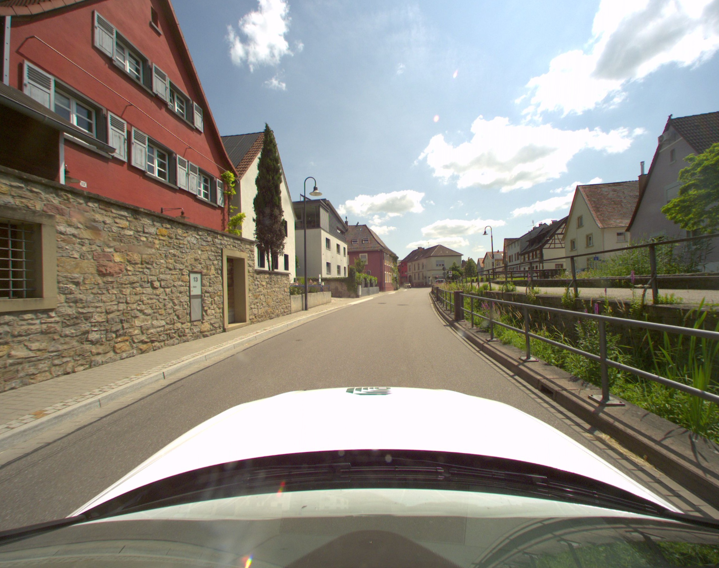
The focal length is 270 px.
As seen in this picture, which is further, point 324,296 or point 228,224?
point 324,296

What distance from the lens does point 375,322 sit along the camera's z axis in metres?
10.8

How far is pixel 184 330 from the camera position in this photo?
6.61 metres

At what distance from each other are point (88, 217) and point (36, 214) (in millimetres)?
703

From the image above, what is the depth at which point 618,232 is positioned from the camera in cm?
2956

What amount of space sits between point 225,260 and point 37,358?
4559mm

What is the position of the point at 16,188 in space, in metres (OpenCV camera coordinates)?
(-4.69, -1.29, 3.83)

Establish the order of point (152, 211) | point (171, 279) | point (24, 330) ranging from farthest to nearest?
1. point (171, 279)
2. point (152, 211)
3. point (24, 330)

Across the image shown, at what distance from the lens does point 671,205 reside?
33.9ft

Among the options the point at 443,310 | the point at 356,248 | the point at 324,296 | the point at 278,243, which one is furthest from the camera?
the point at 356,248

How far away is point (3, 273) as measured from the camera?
3.94m

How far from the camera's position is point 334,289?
1099 inches

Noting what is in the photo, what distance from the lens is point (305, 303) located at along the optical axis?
14.9 metres

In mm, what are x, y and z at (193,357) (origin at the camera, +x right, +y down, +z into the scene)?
(-3301, 1439, 5501)

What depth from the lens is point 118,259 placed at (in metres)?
5.11

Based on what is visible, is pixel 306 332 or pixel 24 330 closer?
pixel 24 330

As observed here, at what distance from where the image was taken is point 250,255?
9.65 m

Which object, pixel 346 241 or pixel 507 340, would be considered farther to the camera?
pixel 346 241

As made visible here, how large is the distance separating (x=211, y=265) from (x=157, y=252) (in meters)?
1.63

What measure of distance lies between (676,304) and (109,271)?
9.20 metres

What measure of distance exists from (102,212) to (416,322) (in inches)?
363

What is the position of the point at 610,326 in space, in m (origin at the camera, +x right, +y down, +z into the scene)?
(4.62, 0.77, 4.94)

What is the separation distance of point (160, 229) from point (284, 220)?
654cm
